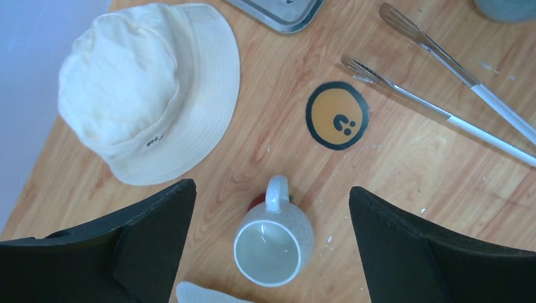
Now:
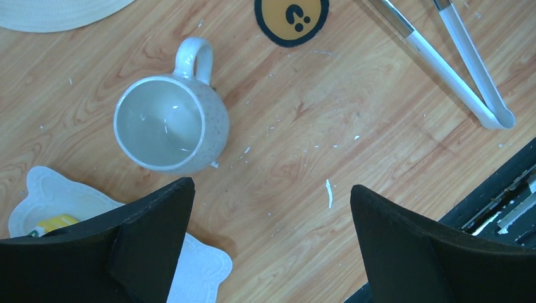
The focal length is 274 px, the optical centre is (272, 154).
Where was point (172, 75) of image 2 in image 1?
[265, 213]
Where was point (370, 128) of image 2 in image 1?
[433, 200]
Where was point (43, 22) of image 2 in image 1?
[162, 175]
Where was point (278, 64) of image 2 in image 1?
[338, 164]
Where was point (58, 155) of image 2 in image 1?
[189, 267]
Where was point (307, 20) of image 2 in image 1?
[353, 124]
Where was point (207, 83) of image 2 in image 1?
[286, 198]
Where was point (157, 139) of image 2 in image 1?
[260, 249]
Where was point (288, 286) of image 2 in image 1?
out of view
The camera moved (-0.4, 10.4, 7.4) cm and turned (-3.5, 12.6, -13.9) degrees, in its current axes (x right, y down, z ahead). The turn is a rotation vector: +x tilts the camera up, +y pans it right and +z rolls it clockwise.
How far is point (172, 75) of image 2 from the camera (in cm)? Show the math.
In image 1: (265, 213)
Lens distortion: small
With the camera's turn undone = (265, 213) rotated by (3.5, -12.6, 13.9) degrees = (192, 187)
Disparity in y = 187 - 75 = 112 px
Pixels from centre = 187 - 154 = 33 px
Depth = (focal length * move down - pixels from centre * move ahead) / disparity = (274 * 10.4 - 33 * 7.4) / 112 = (2849.6 - 244.2) / 112 = 2605.4 / 112 = 23.3 cm
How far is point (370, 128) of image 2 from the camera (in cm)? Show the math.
In image 1: (433, 200)
Lens distortion: small
With the camera's turn undone = (433, 200) rotated by (3.5, -12.6, 13.9) degrees = (348, 206)
Disparity in y = 206 - 128 = 78 px
Pixels from centre = 206 - 154 = 52 px
Depth = (focal length * move down - pixels from centre * move ahead) / disparity = (274 * 10.4 - 52 * 7.4) / 78 = (2849.6 - 384.8) / 78 = 2464.8 / 78 = 31.6 cm
